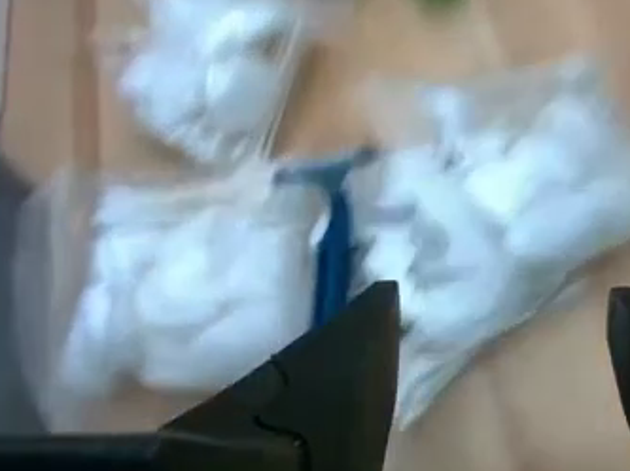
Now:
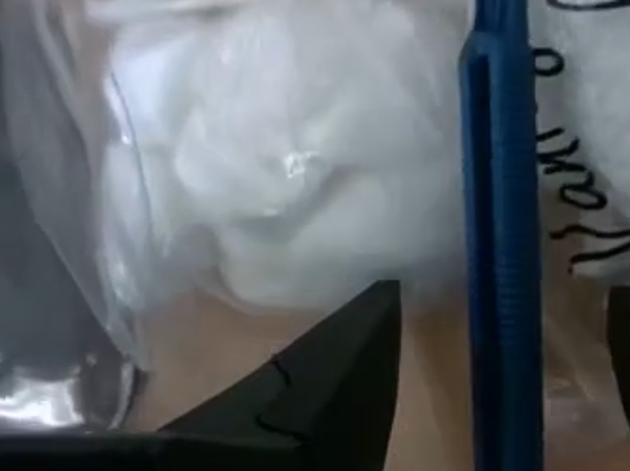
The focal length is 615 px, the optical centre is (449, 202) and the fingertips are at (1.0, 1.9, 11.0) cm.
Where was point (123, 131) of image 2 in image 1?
[101, 280]
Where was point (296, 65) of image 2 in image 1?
[212, 252]
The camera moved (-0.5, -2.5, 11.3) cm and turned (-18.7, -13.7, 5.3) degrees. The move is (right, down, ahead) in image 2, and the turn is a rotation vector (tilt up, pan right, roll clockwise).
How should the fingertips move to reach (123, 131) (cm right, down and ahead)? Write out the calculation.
Same point in image 1: (101, 280)
Lens distortion: small
Corrected for the turn = (101, 280) rotated by (18.7, 13.7, -5.3) degrees = (273, 102)
Parallax in x = 273 - 123 = 150 px
Pixels from centre = 273 - 449 = -176 px
Depth = (focal length * move right - pixels from centre * move ahead) / parallax = (615 * (-0.5) - (-176) * 11.3) / 150 = (-307.5 - (-1988.8)) / 150 = 1681.3 / 150 = 11.2 cm
Right of the camera = (x - centre x) * depth / focal length = (123 - 449) * 11.2 / 615 = -5.9 cm
Down from the camera = (y - centre y) * depth / focal length = (131 - 202) * 11.2 / 615 = -1.3 cm
Offset = (right, down, depth) - fingertips = (-5.9, -1.3, 11.2) - (1.0, 1.9, 11.0) = (-6.9, -3.2, 0.2) cm
Would closing now pinch that exact spot? no
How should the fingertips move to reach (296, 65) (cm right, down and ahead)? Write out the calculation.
Same point in image 1: (212, 252)
Lens distortion: small
Corrected for the turn = (212, 252) rotated by (18.7, 13.7, -5.3) degrees = (363, 65)
Parallax in x = 363 - 296 = 67 px
Pixels from centre = 363 - 449 = -86 px
Depth = (focal length * move right - pixels from centre * move ahead) / parallax = (615 * (-0.5) - (-86) * 11.3) / 67 = (-307.5 - (-971.8)) / 67 = 664.3 / 67 = 9.9 cm
Right of the camera = (x - centre x) * depth / focal length = (296 - 449) * 9.9 / 615 = -2.5 cm
Down from the camera = (y - centre y) * depth / focal length = (65 - 202) * 9.9 / 615 = -2.2 cm
Offset = (right, down, depth) - fingertips = (-2.5, -2.2, 9.9) - (1.0, 1.9, 11.0) = (-3.5, -4.1, -1.1) cm
Would closing now pinch that exact spot? no
